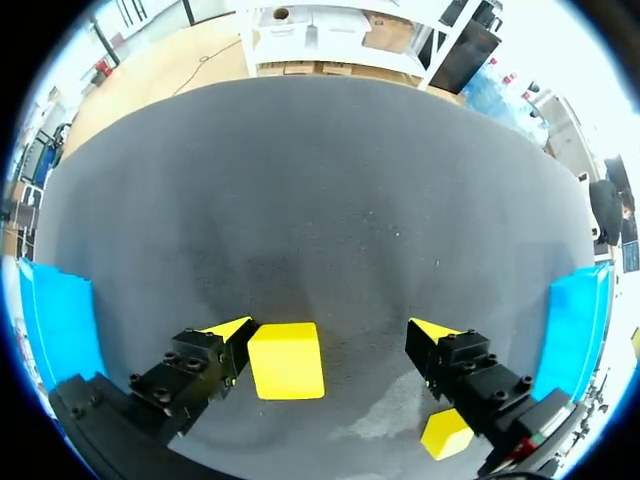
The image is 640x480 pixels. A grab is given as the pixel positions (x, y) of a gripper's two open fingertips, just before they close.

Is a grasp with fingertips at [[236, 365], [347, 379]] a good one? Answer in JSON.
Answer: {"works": true}

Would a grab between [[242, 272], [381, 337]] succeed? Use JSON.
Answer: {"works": false, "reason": "slips"}

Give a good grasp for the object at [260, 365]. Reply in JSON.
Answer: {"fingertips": [[242, 352], [338, 350]]}

